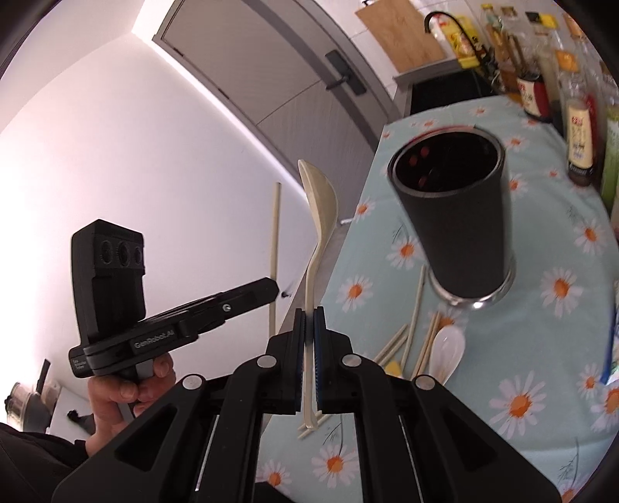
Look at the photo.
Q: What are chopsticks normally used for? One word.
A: Eating
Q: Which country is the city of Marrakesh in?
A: Marrakesh is in Morocco.
Q: Not the pixel distance, the real one: how far is the black holder near (450, 217) from the point at (395, 165)?
A: Looks like 73 mm.
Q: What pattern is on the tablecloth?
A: White daisies with orange centres
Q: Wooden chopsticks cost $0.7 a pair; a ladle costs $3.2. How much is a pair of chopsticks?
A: $0.7 a pair
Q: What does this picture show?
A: A gripper holds a pale spoon near a table with a black cup, sticks and bottles, while a hand holds another gripper device at the left.
